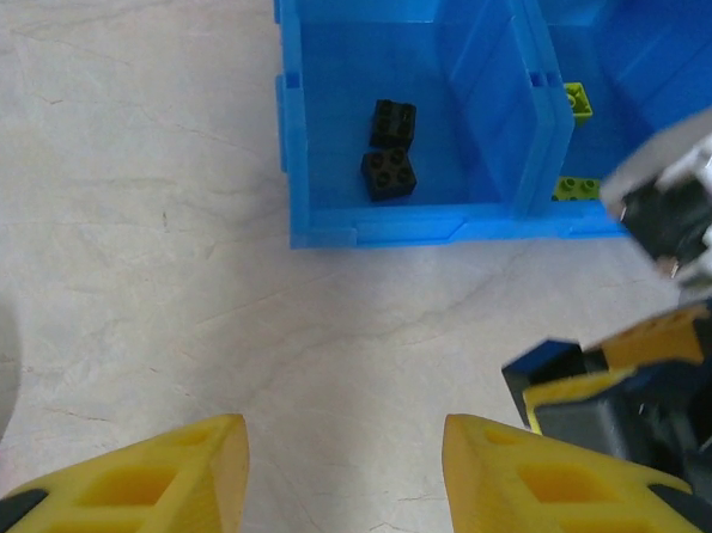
1. Give the 3D distance separating the blue containers at (373, 228) and pixel (377, 411). Use cm. Tell me briefly.
I get 12.0 cm.
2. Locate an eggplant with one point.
I can't tell, because I don't see any eggplant.
